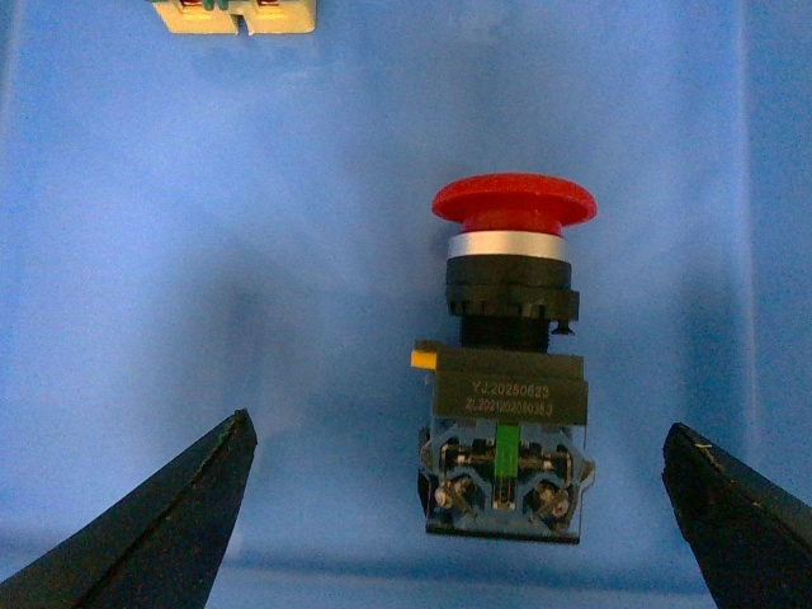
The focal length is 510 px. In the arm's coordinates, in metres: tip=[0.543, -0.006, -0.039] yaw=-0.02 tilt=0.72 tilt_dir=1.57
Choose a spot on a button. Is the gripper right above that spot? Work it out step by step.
Button: pixel (508, 368)
Where the gripper would land: (449, 418)
Gap right in the image ≈ 0.012 m
Gap up in the image ≈ 0.010 m
Image right, in the arm's axes = (cos(yaw), sin(yaw)) = (cos(-0.02), sin(-0.02)) = (1.000, -0.020)
Image up, in the arm's axes = (-sin(yaw), cos(yaw)) = (0.020, 1.000)
Move = gap right · image right + gap up · image up = 0.012 · (1.000, -0.020) + 0.010 · (0.020, 1.000) = (0.012, 0.010) m
Goal = tip + move = (0.543, -0.006) + (0.012, 0.010) = (0.555, 0.004) m
Distance to move = √(0.012² + 0.010²) = 0.016 m
Lined up (within 0.02 m)? 0.016 < 0.02, so yes
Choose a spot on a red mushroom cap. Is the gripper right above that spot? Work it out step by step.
Red mushroom cap: pixel (513, 202)
Where the gripper would land: (449, 418)
Gap right in the image ≈ 0.013 m
Gap up in the image ≈ 0.044 m
Image right, in the arm's axes = (cos(yaw), sin(yaw)) = (cos(-0.02), sin(-0.02)) = (1.000, -0.020)
Image up, in the arm's axes = (-sin(yaw), cos(yaw)) = (0.020, 1.000)
Move = gap right · image right + gap up · image up = 0.013 · (1.000, -0.020) + 0.044 · (0.020, 1.000) = (0.014, 0.044) m
Goal = tip + move = (0.543, -0.006) + (0.014, 0.044) = (0.557, 0.038) m
Distance to move = √(0.014² + 0.044²) = 0.046 m
Lined up (within 0.02 m)? 0.046 ≥ 0.02, so no
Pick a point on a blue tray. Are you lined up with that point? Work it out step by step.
Blue tray: pixel (189, 254)
Where the gripper would land: (449, 418)
Gap right in the image ≈ -0.069 m
Gap up in the image ≈ 0.043 m
Image right, in the arm's axes = (cos(yaw), sin(yaw)) = (cos(-0.02), sin(-0.02)) = (1.000, -0.020)
Image up, in the arm's axes = (-sin(yaw), cos(yaw)) = (0.020, 1.000)
Move = gap right · image right + gap up · image up = -0.069 · (1.000, -0.020) + 0.043 · (0.020, 1.000) = (-0.068, 0.044) m
Goal = tip + move = (0.543, -0.006) + (-0.068, 0.044) = (0.475, 0.038) m
Distance to move = √((-0.068)² + 0.044²) = 0.081 m
Lined up (within 0.02 m)? 0.081 ≥ 0.02, so no
